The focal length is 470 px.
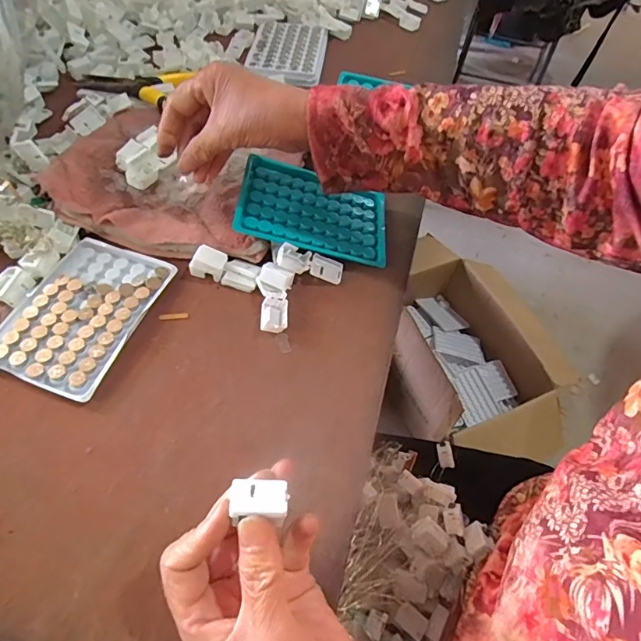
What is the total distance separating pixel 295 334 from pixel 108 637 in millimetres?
216

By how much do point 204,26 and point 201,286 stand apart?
44.0 centimetres

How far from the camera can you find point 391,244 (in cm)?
42.4

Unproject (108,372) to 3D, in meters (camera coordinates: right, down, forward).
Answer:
(-0.152, 0.037, 0.336)

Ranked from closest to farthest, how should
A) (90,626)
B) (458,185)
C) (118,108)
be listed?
(90,626)
(458,185)
(118,108)

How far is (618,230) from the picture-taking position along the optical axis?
0.994 ft

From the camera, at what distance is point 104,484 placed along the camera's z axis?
0.296 metres

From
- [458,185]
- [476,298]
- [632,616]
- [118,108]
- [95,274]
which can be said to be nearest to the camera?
[632,616]

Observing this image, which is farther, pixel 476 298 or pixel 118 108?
pixel 476 298

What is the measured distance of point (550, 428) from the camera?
0.972 metres

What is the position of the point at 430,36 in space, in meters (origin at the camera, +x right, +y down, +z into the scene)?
(0.154, -0.399, 0.655)

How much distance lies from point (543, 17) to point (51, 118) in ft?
5.399

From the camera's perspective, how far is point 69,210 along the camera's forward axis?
39.2cm

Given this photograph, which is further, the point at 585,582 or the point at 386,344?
the point at 386,344

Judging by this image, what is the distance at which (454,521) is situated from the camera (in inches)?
14.58

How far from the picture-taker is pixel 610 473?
0.857 ft

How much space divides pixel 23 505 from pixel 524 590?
11.84 inches

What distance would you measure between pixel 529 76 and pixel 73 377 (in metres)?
2.294

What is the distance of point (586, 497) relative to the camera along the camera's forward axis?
249 millimetres

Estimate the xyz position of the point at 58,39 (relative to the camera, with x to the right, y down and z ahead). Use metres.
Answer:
(-0.312, -0.335, 0.556)

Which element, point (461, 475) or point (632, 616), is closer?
point (632, 616)

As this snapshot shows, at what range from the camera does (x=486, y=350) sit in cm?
118.0

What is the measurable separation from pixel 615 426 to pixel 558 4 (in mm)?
1676
